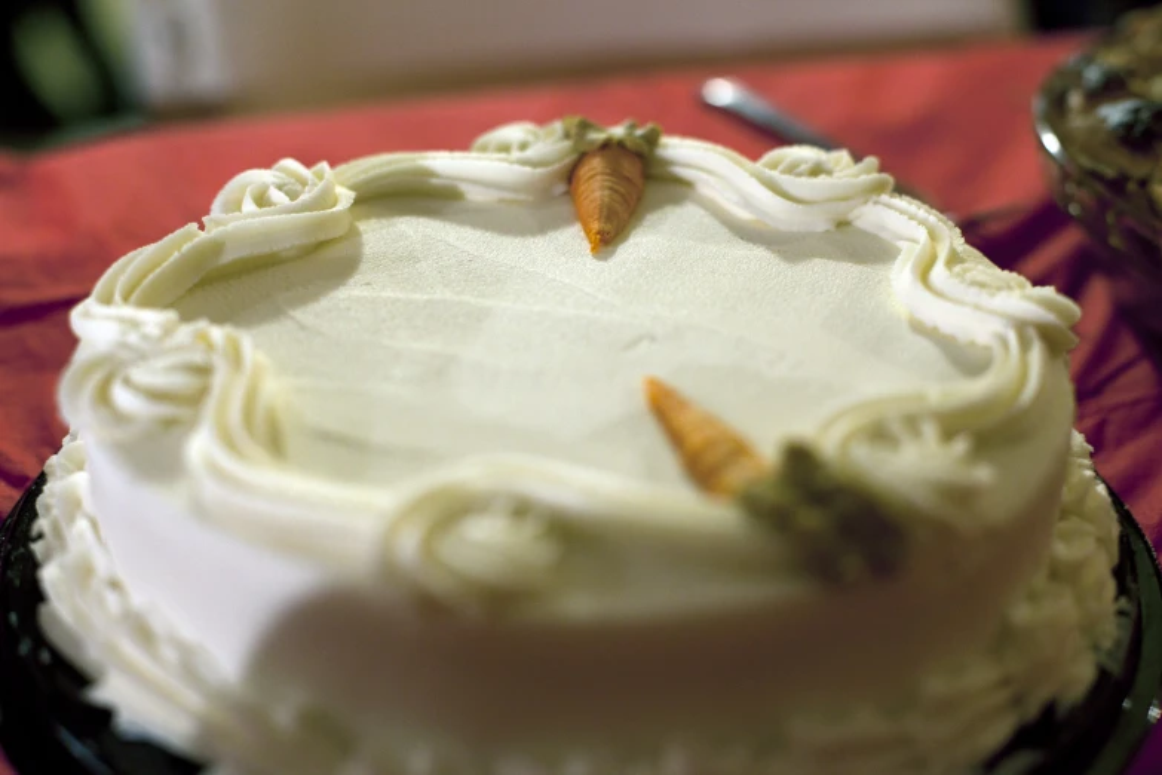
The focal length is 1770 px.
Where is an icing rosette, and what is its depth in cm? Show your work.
Pixel: (138, 379)
Edges: (64, 414), (208, 349)
Apparent span = √((208 - 64)² + (414 - 349)²) = 158 px
True span ≈ 3.7 cm
Distance from the camera = focal length · true span / apparent span = 1770 · 3.7 / 158 = 41.4 cm
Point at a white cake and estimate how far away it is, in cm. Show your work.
Pixel: (527, 486)
Edges: (52, 463), (1098, 486)
Apparent span = √((1098 - 52)² + (486 - 463)²) = 1046 px
True span ≈ 24.0 cm
Distance from the camera = focal length · true span / apparent span = 1770 · 24.0 / 1046 = 40.6 cm
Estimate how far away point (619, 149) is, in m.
0.539
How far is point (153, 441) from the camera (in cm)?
40.6
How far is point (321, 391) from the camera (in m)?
0.426
